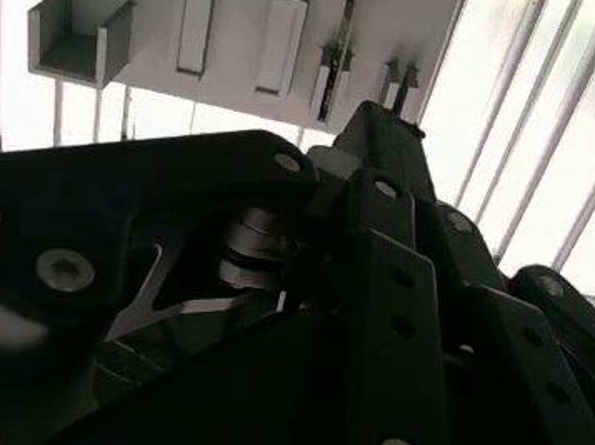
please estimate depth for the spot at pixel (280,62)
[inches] 13.3
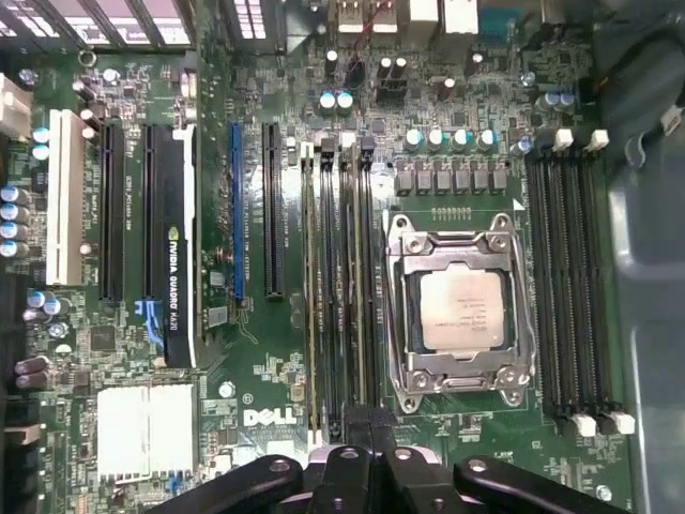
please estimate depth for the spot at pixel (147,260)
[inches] 8.4
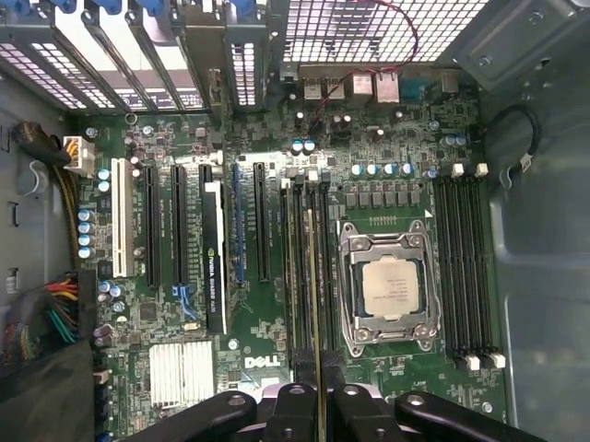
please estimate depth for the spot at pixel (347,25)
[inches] 8.5
